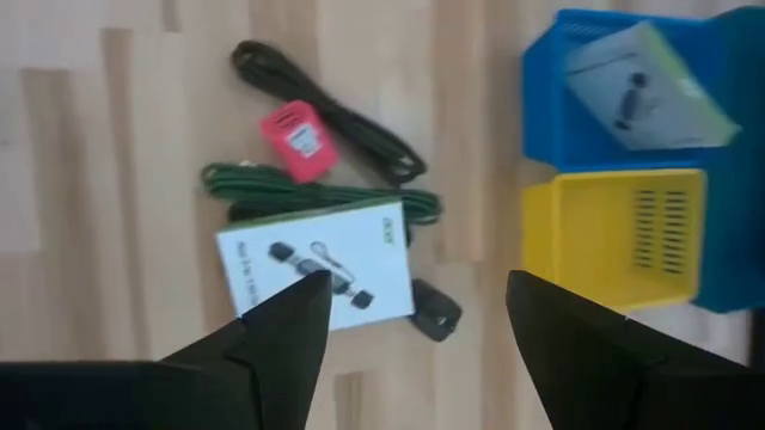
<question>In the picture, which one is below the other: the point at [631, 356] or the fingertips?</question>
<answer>In the picture, the point at [631, 356] is below the fingertips.</answer>
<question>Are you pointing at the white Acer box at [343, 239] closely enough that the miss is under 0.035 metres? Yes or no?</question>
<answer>No.</answer>
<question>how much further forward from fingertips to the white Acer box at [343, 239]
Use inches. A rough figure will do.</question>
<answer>5 inches.</answer>
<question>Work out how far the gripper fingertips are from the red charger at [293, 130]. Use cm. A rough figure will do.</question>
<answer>16 centimetres.</answer>
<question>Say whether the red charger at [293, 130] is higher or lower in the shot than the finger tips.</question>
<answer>In the shot, the red charger at [293, 130] appears higher than the finger tips.</answer>
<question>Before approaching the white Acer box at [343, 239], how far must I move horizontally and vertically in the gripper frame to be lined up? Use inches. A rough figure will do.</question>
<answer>Left by 1 inch, down by 2 inches.</answer>
